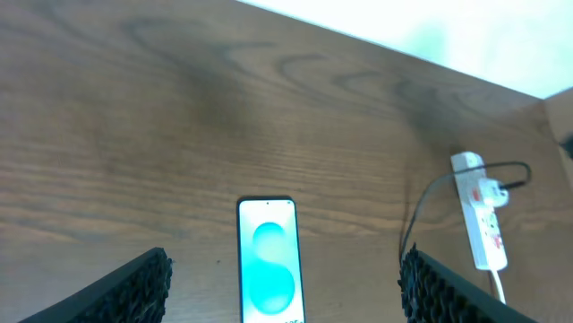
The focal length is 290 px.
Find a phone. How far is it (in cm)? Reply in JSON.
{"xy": [267, 231], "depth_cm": 34.9}
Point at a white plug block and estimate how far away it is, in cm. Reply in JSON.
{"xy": [480, 196], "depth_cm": 47.7}
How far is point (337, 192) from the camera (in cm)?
41.7
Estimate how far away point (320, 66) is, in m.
0.472
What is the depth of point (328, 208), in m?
0.402
